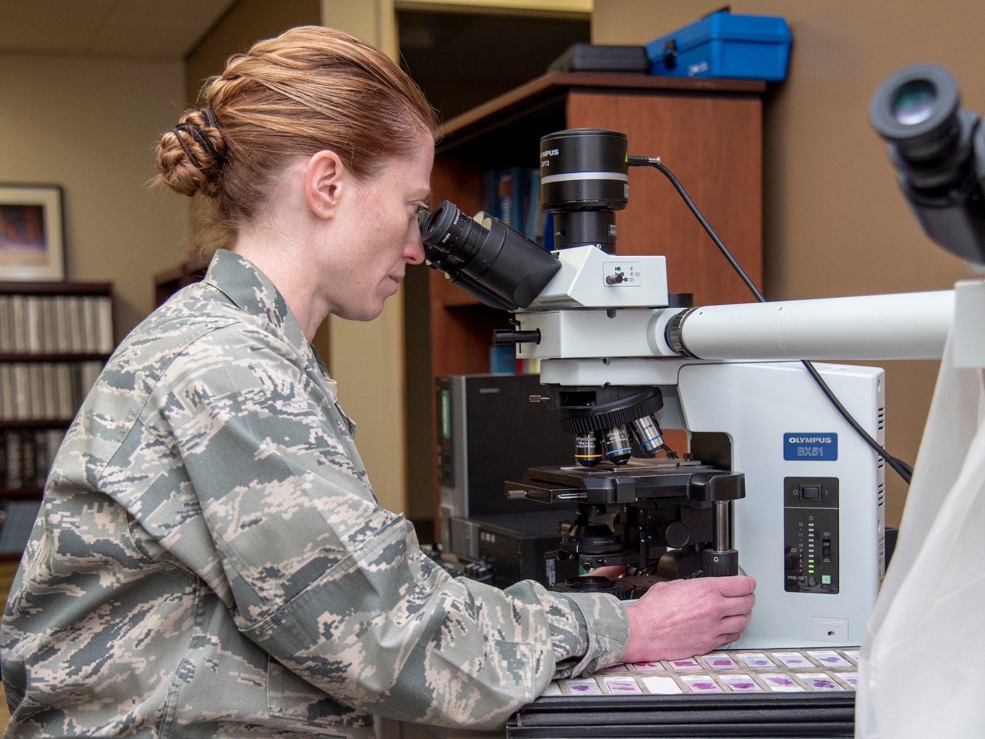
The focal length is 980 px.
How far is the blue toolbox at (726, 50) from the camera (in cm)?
183.1
